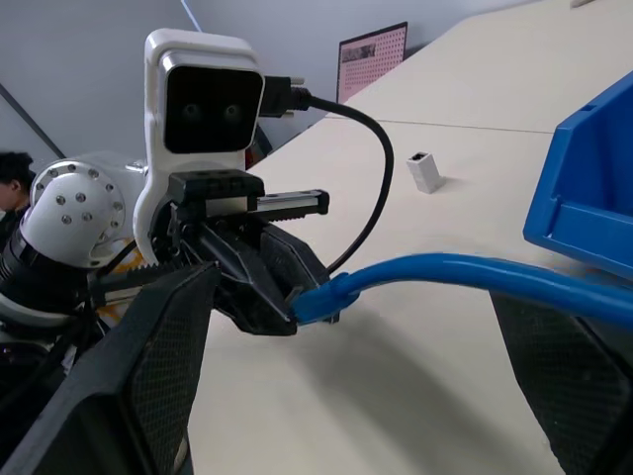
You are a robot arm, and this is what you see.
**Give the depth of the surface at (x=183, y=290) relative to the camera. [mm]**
Approximately 78 mm.

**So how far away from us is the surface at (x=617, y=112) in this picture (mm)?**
Maybe 202 mm.

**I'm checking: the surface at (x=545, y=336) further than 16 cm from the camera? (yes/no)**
No.

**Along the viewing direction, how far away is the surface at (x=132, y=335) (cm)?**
The camera is 6.3 cm from the surface at (x=132, y=335).

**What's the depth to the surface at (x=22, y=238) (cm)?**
24.4 cm, roughly.

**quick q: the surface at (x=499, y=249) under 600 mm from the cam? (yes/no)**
Yes.

